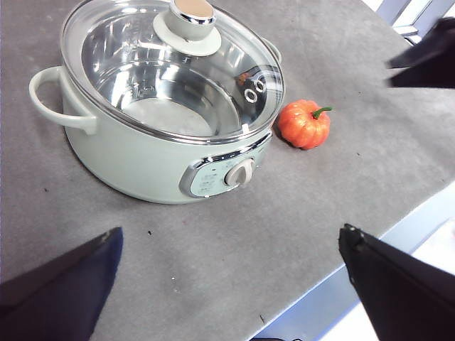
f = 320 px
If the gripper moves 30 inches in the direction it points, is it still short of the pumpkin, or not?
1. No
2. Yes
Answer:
1. No
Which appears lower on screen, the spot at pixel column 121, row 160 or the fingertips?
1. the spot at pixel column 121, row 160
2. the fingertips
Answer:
2. the fingertips
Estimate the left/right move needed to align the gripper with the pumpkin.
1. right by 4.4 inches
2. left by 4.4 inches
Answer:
1. right by 4.4 inches
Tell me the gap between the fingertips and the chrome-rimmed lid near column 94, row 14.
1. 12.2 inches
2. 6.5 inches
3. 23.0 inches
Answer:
1. 12.2 inches
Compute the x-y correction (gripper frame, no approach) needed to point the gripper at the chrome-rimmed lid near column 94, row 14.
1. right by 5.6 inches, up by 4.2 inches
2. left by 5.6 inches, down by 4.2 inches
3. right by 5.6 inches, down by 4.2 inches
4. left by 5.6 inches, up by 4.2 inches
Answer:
4. left by 5.6 inches, up by 4.2 inches
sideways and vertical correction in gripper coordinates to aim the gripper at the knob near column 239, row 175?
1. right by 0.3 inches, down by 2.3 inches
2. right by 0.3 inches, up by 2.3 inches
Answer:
1. right by 0.3 inches, down by 2.3 inches
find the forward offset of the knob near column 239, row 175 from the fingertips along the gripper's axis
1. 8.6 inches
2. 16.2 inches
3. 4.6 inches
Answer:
1. 8.6 inches
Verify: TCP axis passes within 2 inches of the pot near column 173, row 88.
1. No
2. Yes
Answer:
1. No
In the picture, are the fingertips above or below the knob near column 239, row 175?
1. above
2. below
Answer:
2. below
